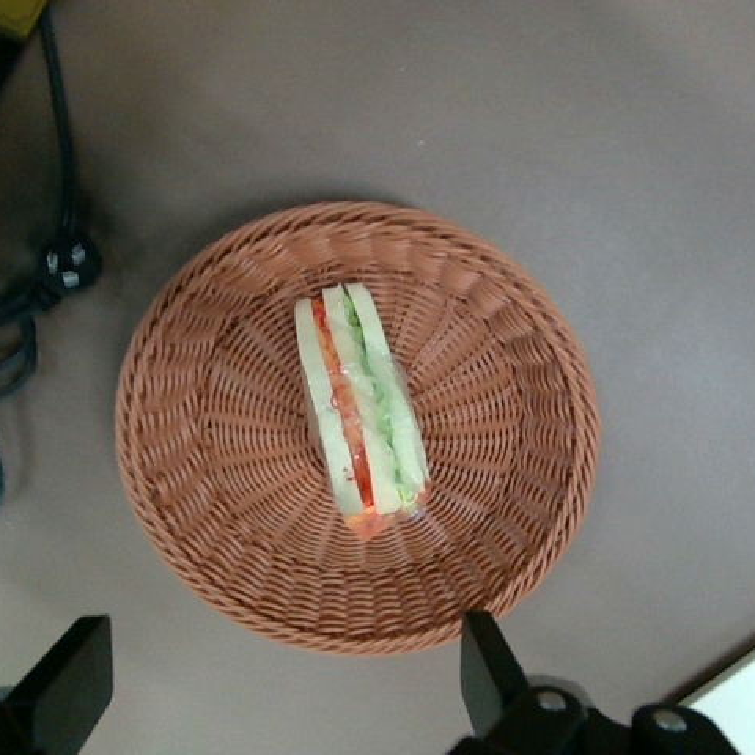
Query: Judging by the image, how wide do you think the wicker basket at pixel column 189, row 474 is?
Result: 29.0 centimeters
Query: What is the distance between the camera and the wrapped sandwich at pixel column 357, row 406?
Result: 32.5 centimeters
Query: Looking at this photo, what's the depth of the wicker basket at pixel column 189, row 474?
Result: 41.1 centimeters
